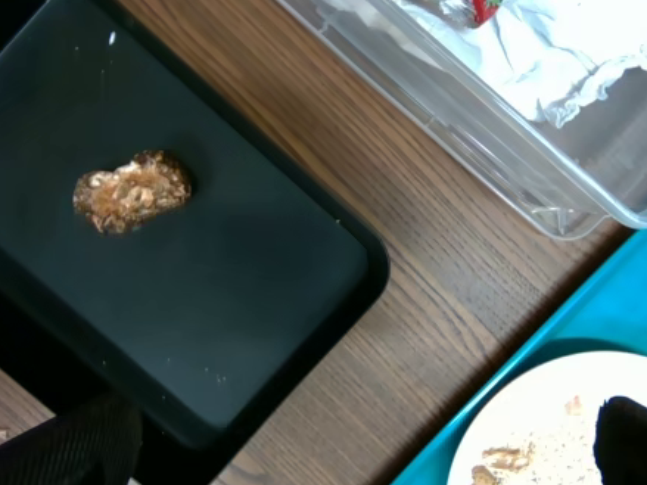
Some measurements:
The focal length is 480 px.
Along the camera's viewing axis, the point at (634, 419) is 78mm out.
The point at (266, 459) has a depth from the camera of 307mm.
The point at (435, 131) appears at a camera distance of 292mm.
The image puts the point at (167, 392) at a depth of 308mm.
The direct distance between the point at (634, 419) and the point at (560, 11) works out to 267mm.
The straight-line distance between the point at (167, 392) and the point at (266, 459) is 75mm.
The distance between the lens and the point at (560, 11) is 268mm.
